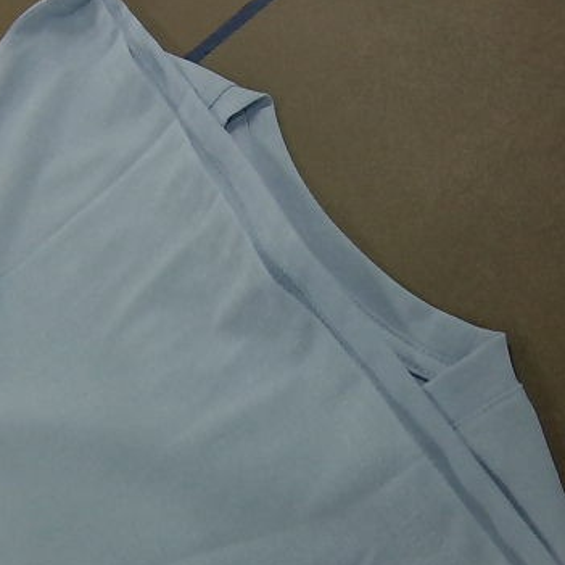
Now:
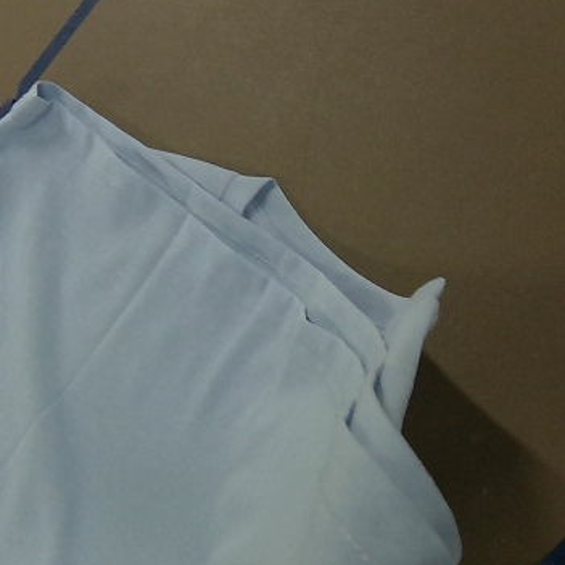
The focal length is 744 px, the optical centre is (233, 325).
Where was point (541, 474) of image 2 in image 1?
out of view
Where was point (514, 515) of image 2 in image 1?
out of view
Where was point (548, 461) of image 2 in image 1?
out of view
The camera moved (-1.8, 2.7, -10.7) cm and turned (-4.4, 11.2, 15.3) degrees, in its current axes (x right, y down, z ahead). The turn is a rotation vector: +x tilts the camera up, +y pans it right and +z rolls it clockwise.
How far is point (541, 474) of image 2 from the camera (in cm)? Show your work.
Same point in image 1: out of view, so can't triangulate
Estimated depth ≈ 32.1 cm
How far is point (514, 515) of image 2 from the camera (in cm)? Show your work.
Same point in image 1: out of view, so can't triangulate
Estimated depth ≈ 32.2 cm
